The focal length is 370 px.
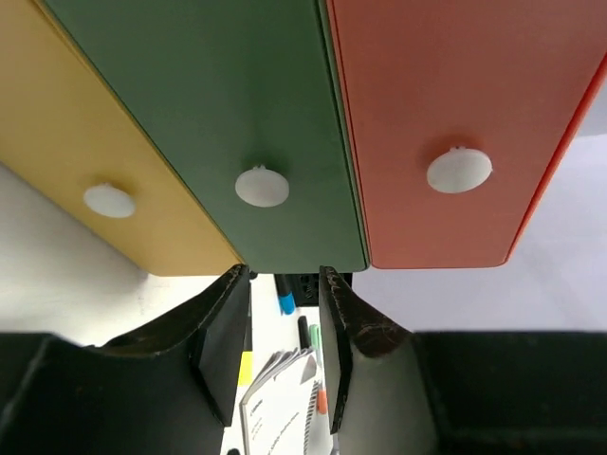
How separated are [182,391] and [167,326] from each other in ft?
0.06

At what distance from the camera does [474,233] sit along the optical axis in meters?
0.18

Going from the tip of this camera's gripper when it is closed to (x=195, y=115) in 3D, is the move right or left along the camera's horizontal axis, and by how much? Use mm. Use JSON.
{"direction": "left", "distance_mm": 29}

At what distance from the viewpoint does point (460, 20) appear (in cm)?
9.3

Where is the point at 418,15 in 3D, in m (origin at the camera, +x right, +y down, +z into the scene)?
(0.031, -0.054, 0.093)

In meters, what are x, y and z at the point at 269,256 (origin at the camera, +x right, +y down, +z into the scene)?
(-0.015, 0.014, 0.208)

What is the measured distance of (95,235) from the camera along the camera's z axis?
0.691 feet

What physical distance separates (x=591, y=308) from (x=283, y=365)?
0.78 metres

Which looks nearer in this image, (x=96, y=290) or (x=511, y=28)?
(x=511, y=28)

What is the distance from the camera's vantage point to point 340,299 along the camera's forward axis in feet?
0.34

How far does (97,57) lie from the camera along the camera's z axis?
0.11m

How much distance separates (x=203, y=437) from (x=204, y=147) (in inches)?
3.80

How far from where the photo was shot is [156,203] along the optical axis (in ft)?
0.57

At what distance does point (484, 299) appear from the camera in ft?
2.95

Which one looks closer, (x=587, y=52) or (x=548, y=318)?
(x=587, y=52)

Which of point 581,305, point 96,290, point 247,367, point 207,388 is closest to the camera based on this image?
point 207,388

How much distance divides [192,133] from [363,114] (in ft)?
0.20

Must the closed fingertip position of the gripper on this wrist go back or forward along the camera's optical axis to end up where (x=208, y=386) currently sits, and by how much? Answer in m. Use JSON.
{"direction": "back", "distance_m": 0.061}

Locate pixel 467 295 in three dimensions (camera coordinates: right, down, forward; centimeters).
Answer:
(41.9, 15.7, 90.8)

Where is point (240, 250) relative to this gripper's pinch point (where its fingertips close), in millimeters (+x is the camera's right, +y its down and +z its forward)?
(-25, -6, 56)

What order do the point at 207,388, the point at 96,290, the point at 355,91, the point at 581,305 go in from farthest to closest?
the point at 581,305 → the point at 96,290 → the point at 355,91 → the point at 207,388

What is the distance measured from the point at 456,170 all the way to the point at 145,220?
0.14 metres

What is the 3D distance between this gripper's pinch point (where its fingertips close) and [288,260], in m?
0.06

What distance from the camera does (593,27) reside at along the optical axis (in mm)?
93

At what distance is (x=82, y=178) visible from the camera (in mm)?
162

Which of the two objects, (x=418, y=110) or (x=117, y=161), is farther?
(x=117, y=161)

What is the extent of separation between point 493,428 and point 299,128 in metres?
0.11
